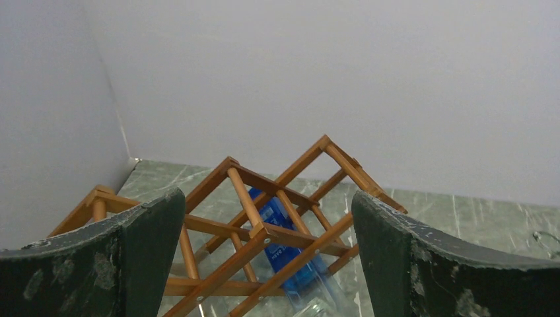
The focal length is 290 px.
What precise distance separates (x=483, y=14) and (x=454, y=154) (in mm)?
291

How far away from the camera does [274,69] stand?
55.3 cm

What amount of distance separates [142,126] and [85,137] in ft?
0.44

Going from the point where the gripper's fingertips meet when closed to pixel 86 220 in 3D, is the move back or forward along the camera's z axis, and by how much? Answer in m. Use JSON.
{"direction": "forward", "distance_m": 0.187}

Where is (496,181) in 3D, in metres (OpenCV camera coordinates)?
(0.518, 0.051, 0.671)

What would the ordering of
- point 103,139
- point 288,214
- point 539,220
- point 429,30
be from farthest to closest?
point 539,220 → point 103,139 → point 429,30 → point 288,214

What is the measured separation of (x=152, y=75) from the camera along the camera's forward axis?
58.1 cm

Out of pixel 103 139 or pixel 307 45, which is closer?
pixel 307 45

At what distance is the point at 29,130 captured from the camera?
42.1 cm

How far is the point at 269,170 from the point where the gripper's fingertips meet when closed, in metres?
0.56

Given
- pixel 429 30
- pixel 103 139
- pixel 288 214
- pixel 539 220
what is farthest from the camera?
pixel 539 220

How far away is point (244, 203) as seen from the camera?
335 millimetres

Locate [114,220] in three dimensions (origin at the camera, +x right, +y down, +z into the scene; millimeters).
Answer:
(-56, 20, 96)

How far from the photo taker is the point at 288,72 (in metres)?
0.56

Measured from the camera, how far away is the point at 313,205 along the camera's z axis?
523 millimetres

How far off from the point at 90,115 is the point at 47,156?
4.95 inches

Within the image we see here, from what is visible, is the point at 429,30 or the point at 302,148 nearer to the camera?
the point at 429,30

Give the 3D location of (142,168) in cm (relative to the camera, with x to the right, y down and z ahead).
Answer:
(-32.9, 2.0, 68.5)

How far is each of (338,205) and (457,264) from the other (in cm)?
59.3

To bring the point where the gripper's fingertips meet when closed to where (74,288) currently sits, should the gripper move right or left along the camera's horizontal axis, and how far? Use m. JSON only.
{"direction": "left", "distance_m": 0.042}

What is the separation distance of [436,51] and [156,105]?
0.57 metres

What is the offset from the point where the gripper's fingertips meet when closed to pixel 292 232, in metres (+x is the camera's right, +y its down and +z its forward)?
(0.022, 0.070, 0.200)

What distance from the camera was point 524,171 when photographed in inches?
25.46

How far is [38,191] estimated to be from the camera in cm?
44.8

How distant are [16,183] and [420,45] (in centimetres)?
68.2

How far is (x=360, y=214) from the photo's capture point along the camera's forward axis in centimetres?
13.5

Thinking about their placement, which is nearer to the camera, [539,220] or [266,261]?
[266,261]
